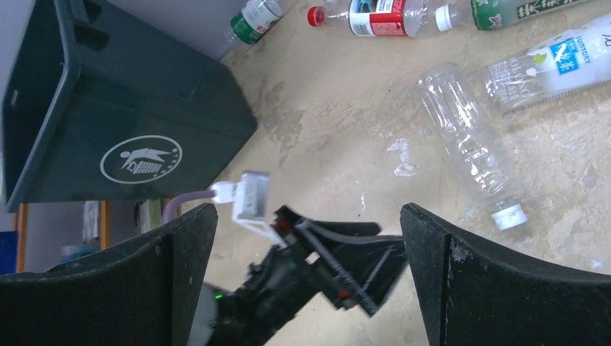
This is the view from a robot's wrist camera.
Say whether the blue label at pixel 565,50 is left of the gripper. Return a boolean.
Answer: False
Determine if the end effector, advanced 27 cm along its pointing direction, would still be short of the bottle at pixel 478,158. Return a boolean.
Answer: False
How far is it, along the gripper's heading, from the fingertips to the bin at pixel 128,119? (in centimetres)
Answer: 27.4 cm
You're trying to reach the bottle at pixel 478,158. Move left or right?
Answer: Right
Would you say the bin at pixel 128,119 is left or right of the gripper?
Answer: Left
